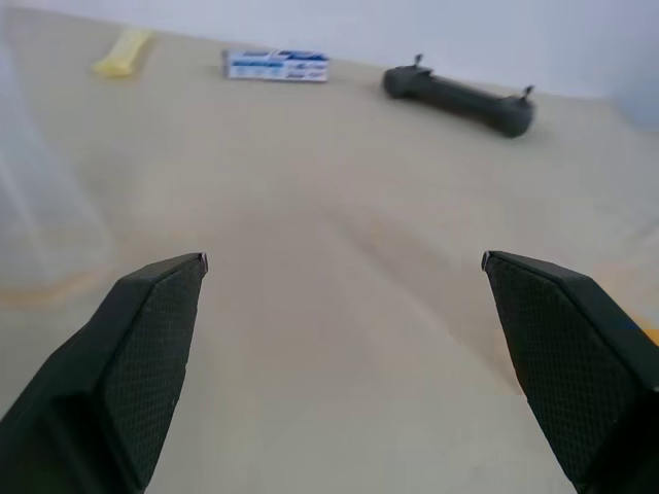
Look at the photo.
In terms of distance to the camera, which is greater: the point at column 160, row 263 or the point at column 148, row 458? point at column 160, row 263
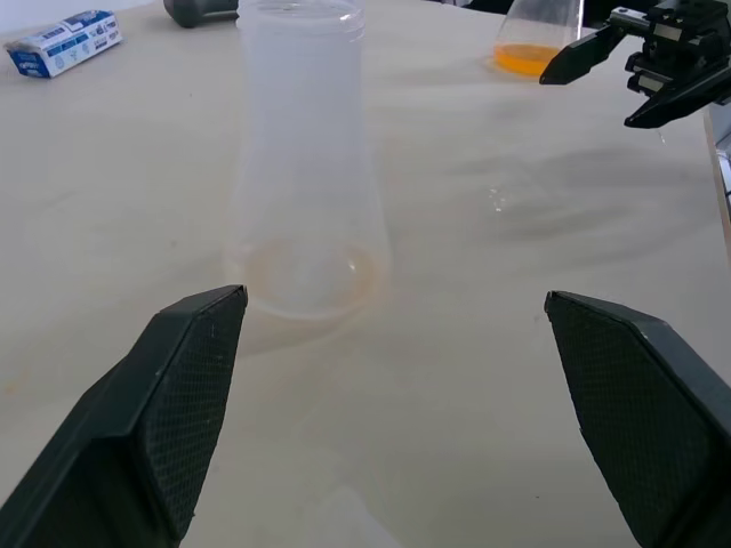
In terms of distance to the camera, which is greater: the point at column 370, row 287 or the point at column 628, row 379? point at column 370, row 287
